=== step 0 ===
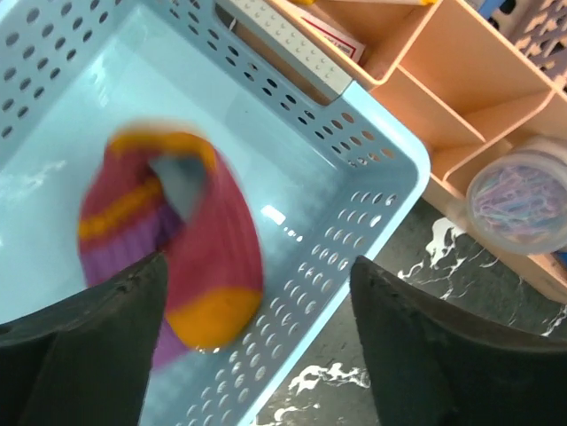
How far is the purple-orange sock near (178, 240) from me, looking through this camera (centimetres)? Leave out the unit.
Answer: 22.6
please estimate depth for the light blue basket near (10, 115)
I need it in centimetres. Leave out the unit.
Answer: 20.9
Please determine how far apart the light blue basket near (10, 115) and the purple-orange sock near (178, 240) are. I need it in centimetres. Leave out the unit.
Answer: 11.9
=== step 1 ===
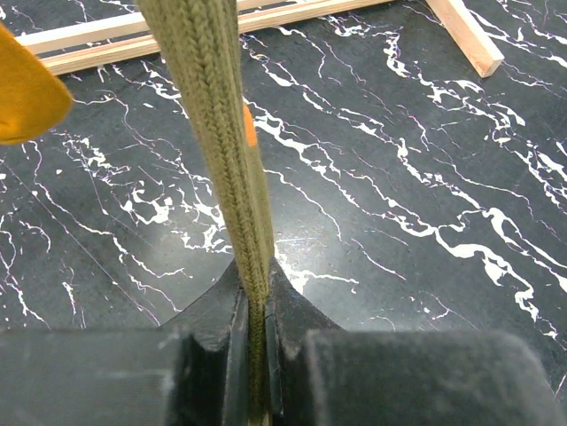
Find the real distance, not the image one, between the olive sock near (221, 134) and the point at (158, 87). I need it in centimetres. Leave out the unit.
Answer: 34.7
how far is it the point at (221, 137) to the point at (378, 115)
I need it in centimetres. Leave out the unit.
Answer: 34.0
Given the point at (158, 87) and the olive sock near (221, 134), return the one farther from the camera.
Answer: point at (158, 87)
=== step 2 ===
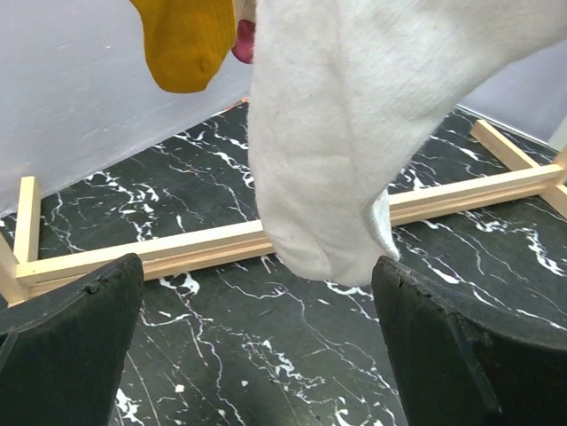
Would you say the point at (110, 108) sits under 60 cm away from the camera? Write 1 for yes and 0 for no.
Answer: 1
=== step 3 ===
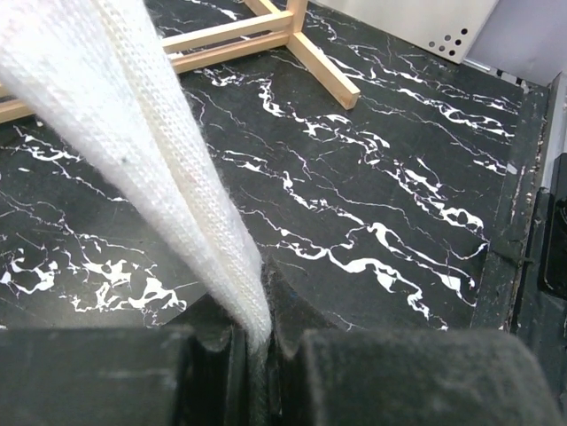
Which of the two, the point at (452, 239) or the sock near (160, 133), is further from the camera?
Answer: point at (452, 239)
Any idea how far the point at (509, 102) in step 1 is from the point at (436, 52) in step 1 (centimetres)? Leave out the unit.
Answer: 9.1
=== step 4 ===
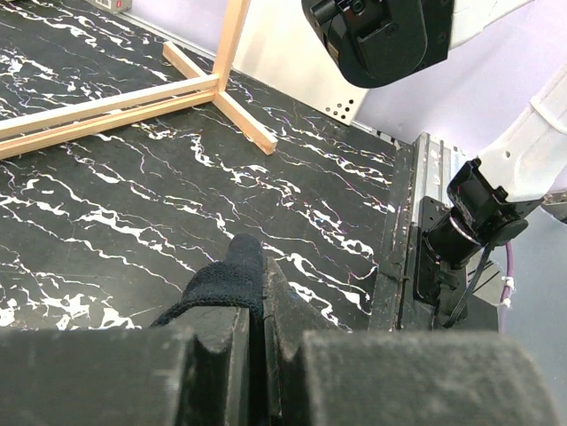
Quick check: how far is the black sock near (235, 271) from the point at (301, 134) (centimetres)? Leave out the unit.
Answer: 52.3
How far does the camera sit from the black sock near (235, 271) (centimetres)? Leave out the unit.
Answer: 11.8
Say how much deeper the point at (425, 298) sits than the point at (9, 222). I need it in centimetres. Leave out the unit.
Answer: 11.5
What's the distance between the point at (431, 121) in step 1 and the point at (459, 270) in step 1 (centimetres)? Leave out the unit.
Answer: 14.9
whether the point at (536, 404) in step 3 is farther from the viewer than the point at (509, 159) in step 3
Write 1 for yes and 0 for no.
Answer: 0
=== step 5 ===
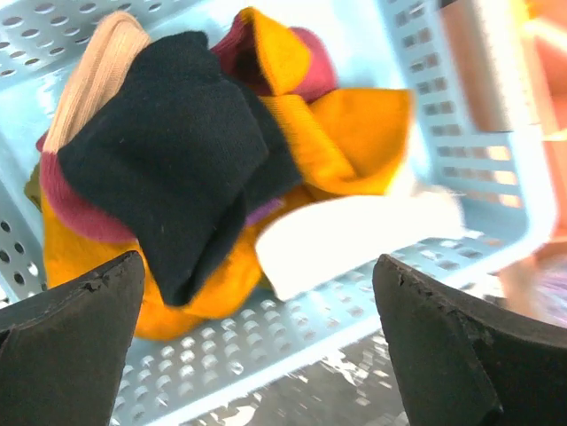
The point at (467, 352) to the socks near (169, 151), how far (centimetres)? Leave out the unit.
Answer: 13.0
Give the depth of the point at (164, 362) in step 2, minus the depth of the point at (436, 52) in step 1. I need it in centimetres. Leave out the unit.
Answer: -13.0
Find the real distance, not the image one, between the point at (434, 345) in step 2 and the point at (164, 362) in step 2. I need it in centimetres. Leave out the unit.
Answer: 24.9
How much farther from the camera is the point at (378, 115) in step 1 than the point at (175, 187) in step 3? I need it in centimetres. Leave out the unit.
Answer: 30.7
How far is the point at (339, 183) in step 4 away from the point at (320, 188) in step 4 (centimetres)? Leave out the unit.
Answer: 3.6
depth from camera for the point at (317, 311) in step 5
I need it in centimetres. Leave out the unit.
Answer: 22.6
